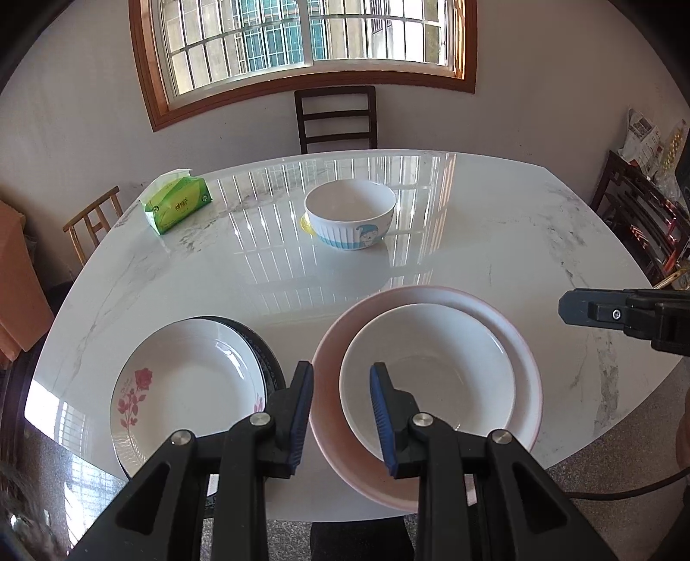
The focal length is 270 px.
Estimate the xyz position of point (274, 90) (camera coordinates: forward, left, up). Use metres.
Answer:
(0.836, 0.277, 0.872)

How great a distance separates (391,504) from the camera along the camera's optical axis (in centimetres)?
10.0

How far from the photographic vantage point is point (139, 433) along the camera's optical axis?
17.4cm

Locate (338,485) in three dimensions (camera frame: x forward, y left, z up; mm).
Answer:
(170, 2, -147)

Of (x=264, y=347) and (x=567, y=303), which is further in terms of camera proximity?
(x=264, y=347)

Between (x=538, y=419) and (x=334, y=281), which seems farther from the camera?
(x=334, y=281)

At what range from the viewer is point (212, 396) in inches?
8.22

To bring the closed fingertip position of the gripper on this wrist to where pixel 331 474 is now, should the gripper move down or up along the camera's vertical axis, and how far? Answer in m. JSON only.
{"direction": "down", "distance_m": 0.104}

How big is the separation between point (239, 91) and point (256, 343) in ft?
3.754

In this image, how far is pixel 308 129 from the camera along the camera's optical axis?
3.238 ft

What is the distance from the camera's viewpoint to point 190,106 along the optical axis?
2.629 ft

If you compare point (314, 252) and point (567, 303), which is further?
point (314, 252)

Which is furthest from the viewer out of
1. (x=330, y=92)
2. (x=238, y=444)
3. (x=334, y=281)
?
(x=330, y=92)

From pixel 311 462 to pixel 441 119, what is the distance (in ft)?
4.475

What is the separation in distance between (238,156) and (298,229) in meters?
0.953

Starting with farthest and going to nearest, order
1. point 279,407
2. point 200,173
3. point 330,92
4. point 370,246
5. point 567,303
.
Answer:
point 200,173
point 330,92
point 370,246
point 567,303
point 279,407

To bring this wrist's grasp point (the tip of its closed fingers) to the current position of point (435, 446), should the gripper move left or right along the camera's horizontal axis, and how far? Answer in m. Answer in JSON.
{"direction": "right", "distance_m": 0.027}

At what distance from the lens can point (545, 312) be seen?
0.259m

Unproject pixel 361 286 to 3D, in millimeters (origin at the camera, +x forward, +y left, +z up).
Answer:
(303, -24, 13)

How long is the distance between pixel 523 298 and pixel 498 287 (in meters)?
0.038

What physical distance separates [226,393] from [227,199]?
0.415 m

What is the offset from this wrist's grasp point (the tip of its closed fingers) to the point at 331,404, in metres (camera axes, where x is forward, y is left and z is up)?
(0.018, 0.005, -0.028)

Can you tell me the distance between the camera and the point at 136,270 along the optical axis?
14.38 inches

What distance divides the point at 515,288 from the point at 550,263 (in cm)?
11.0

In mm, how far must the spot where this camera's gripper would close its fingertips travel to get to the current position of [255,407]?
105

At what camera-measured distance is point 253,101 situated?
856 millimetres

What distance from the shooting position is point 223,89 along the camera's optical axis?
813mm
